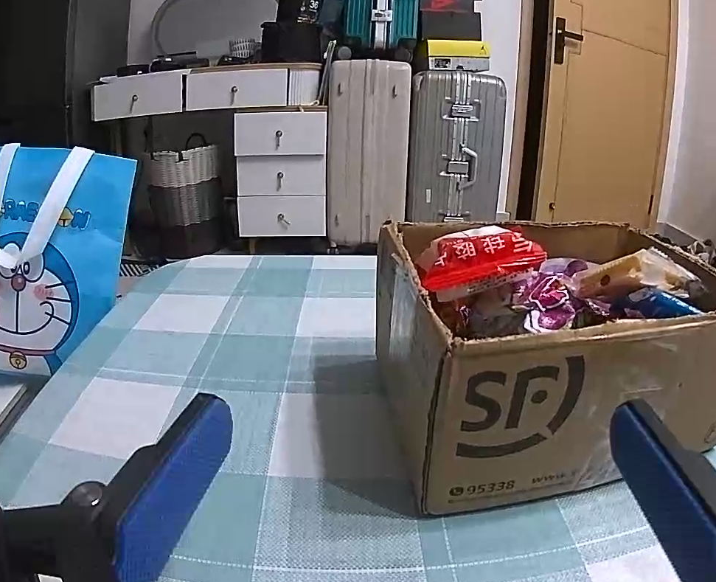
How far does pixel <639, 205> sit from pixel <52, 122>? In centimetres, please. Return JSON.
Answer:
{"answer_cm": 392}
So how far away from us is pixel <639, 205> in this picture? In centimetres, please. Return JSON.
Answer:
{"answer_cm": 295}
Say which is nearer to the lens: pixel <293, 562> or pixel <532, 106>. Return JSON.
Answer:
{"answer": "pixel <293, 562>"}
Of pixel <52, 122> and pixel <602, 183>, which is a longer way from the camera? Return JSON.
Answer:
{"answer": "pixel <602, 183>"}
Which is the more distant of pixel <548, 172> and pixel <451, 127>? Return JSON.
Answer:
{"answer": "pixel <548, 172>"}
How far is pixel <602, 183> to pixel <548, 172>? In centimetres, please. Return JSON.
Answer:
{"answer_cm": 48}
